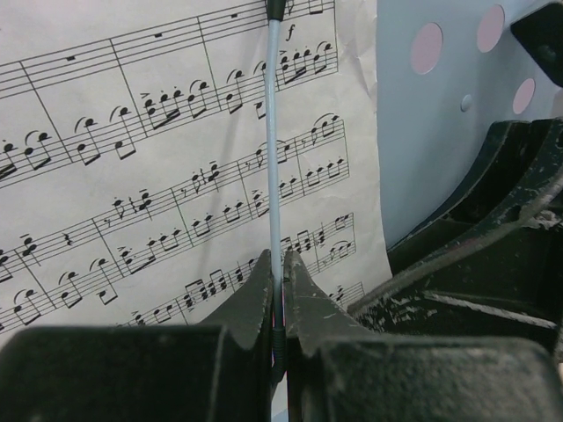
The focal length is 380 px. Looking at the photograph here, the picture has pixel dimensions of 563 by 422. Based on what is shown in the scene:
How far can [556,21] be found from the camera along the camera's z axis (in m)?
0.155

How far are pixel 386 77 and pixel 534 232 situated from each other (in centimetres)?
8.2

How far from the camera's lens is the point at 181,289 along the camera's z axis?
137 mm

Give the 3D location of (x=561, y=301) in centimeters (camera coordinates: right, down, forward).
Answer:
(10.4, 3.4, 14.0)

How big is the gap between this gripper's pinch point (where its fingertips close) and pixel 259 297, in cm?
5.4

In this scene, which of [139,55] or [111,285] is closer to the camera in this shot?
[139,55]

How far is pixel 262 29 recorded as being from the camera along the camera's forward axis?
113 mm

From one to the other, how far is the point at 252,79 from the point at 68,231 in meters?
0.071

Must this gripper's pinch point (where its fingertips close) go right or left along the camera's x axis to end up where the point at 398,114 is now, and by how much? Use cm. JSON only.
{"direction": "right", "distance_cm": 4.9}

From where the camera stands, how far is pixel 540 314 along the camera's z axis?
148mm

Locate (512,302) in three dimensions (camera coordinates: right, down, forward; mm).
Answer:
(94, 37, 153)

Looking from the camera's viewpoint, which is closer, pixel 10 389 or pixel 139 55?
pixel 10 389

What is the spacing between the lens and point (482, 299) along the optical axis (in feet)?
0.508

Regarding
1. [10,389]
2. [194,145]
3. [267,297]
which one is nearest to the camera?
[10,389]

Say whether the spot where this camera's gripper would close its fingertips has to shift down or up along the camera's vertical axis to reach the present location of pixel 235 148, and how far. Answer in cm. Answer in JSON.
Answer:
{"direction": "up", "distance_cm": 4.0}

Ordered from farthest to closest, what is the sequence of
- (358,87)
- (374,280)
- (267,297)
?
(374,280) → (358,87) → (267,297)

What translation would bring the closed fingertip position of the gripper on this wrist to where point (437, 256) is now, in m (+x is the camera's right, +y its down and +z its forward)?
(0.065, -0.001, 0.007)

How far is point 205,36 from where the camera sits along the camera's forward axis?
0.106 m

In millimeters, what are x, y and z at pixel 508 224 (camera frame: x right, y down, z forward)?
(87, 5, 145)

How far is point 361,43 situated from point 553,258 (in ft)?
0.354

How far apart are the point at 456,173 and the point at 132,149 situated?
0.165 m

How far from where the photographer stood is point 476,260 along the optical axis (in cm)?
15.2

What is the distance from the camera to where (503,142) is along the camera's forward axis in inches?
7.24

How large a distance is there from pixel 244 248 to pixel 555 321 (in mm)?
121

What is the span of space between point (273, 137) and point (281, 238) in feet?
0.161

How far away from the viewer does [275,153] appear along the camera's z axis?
0.376ft

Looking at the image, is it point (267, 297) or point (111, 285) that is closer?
point (267, 297)
